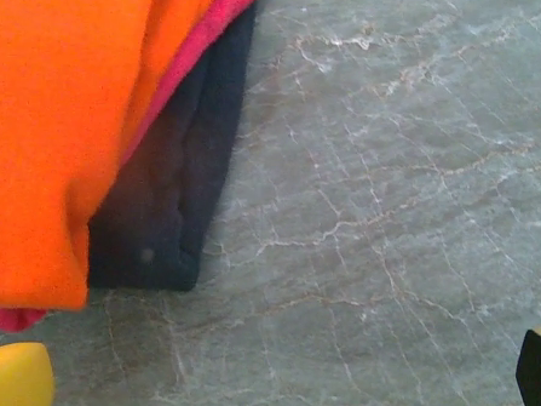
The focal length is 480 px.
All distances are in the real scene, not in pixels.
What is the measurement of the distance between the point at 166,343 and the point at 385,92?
0.136 metres

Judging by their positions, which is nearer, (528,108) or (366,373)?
(366,373)

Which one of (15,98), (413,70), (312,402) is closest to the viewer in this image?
(15,98)

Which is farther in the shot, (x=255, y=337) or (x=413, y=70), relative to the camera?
(x=413, y=70)

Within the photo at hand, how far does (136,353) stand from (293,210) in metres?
0.073

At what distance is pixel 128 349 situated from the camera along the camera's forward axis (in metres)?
0.156

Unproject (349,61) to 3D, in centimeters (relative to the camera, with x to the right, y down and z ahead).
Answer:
(3.7, -6.7, 22.0)

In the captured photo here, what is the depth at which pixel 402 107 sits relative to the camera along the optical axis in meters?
0.202

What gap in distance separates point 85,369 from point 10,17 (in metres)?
0.106

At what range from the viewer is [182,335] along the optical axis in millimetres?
157

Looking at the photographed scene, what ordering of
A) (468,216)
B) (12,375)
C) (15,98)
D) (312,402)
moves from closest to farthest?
1. (12,375)
2. (15,98)
3. (312,402)
4. (468,216)

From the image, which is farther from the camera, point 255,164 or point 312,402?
point 255,164

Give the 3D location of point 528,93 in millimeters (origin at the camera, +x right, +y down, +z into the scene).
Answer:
(111, -47, 200)

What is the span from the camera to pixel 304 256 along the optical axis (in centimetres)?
16.8

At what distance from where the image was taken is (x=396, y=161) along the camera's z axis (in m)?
0.187

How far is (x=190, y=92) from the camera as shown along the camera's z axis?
0.187 meters

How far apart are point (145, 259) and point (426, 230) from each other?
3.81 inches

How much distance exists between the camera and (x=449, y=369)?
5.69 inches

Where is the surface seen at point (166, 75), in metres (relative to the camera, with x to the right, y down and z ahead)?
(-0.037, -0.045, 0.166)

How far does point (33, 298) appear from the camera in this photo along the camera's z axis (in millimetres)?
109

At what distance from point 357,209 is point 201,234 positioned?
0.191 feet

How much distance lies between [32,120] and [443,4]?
0.211 metres

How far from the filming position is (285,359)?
0.150 m
